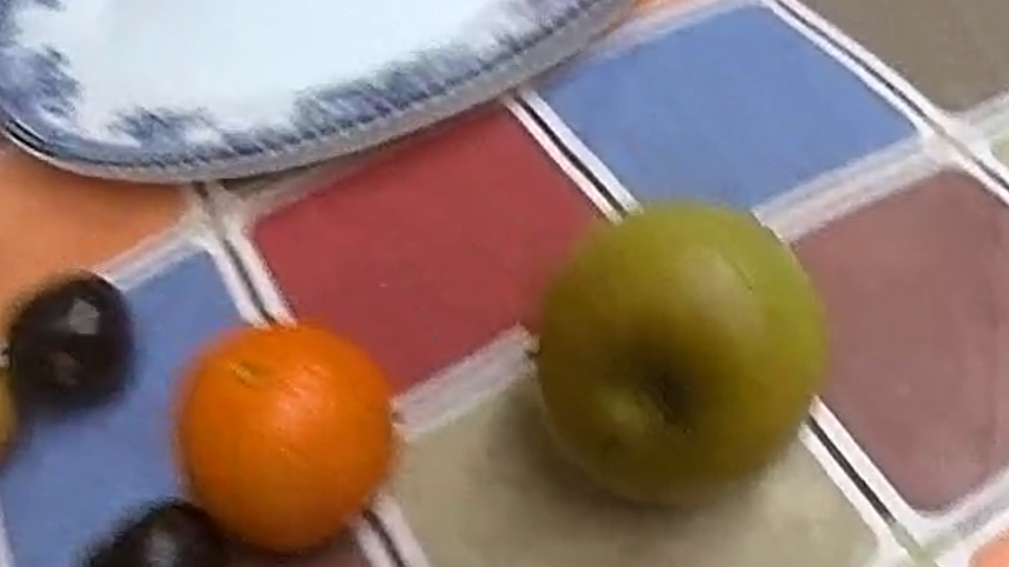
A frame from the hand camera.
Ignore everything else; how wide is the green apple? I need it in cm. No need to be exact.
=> The width across the green apple works out to 5 cm.
